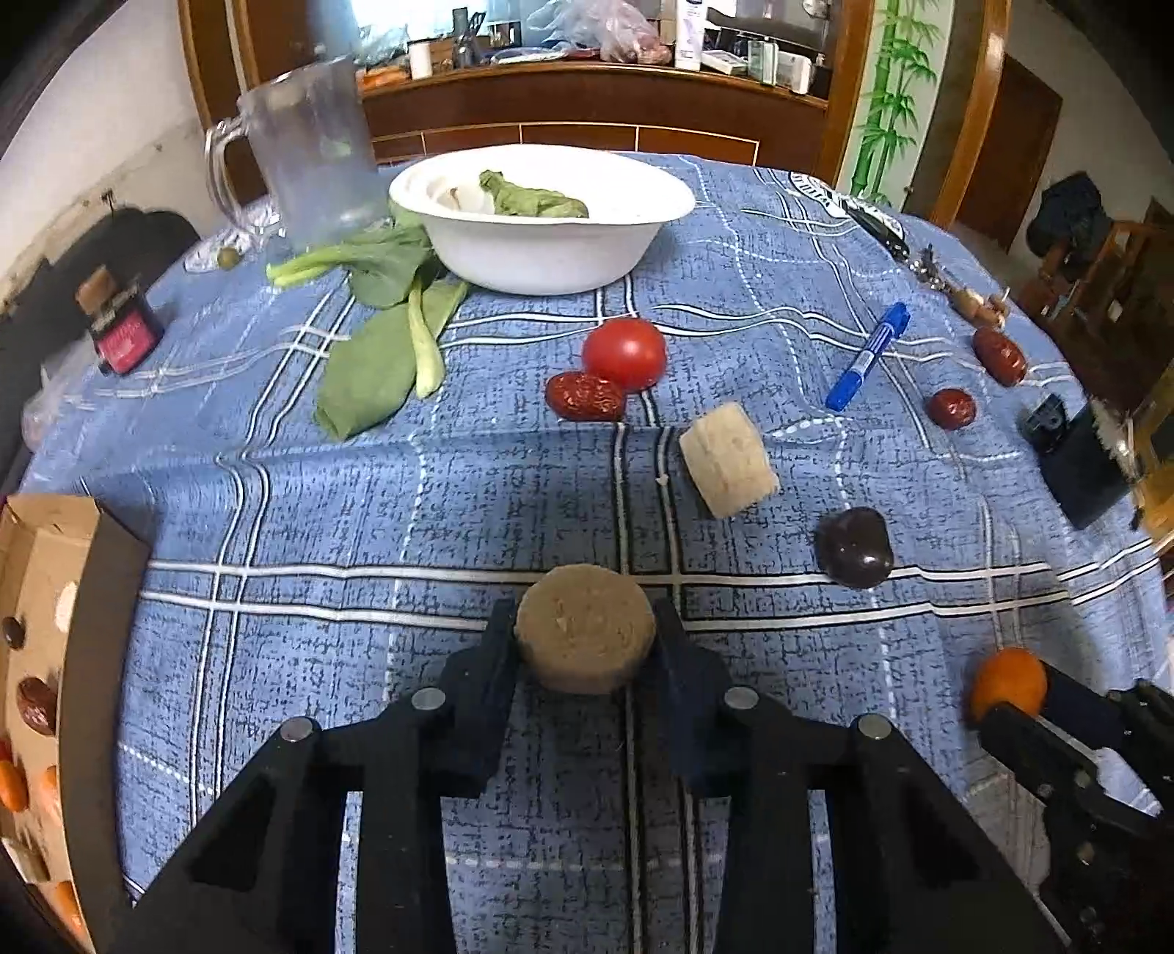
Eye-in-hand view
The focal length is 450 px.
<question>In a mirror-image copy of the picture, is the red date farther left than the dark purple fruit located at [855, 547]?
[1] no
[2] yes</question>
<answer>[1] no</answer>
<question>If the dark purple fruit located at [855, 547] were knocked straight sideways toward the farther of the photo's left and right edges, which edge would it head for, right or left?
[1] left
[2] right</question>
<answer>[1] left</answer>
